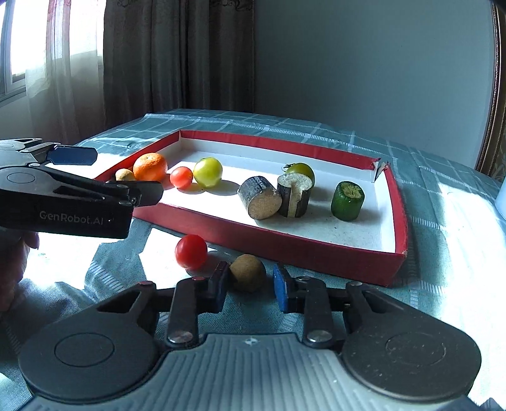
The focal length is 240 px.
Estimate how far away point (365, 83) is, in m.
0.87
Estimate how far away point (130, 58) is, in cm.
74.3
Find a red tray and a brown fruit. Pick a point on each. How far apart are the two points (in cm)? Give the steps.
Red tray: at (316, 243), depth ≈ 15.6 cm
Brown fruit: at (247, 272), depth ≈ 13.7 cm
Difference across the image ≈ 4.9 cm
Depth difference = 15.6 - 13.7 = 1.9 cm
Straight-line distance = √(difference across the image² + depth difference²) = √(4.9² + 1.9²) = 5.3 cm
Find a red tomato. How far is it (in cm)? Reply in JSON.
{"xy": [190, 252], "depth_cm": 16.8}
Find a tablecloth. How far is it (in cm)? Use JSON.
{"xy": [443, 285], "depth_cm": 15.1}
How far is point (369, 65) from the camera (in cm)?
81.0
